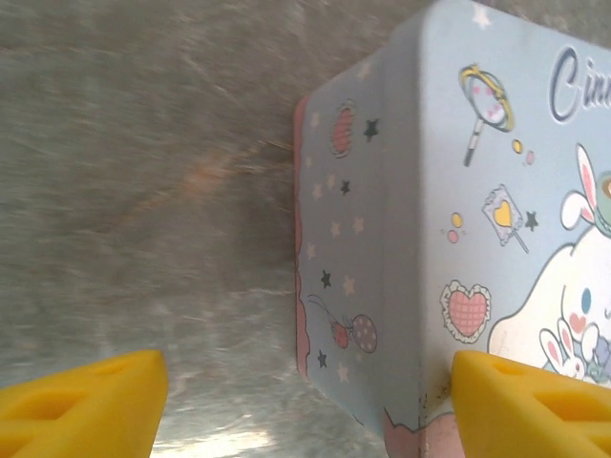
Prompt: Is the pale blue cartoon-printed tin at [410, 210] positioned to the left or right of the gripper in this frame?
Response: right

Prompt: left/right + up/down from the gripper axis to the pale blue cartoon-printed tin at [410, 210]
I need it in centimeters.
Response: right 2.5 cm, then up 3.7 cm

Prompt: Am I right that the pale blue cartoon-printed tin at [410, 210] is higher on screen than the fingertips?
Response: yes

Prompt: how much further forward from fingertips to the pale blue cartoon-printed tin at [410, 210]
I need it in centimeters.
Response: 1.5 cm

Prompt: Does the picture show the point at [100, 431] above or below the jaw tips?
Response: below

